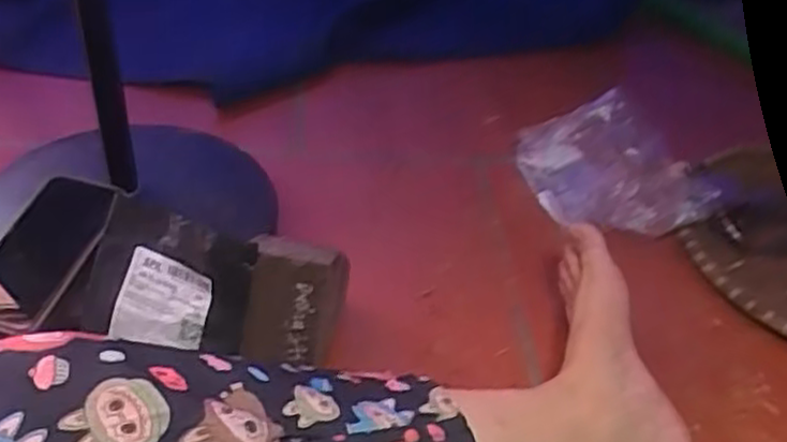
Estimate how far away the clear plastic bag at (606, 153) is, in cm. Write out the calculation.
Edges: (519, 133), (718, 206)
Real size ≈ 22.2 cm
Size in the image = √((718 − 519)² + (206 − 133)²) = 212 px
Focal length ≈ 780 px
Depth = focal length × real size / size in the image = 780 × 22.2 / 212 = 81.7 cm
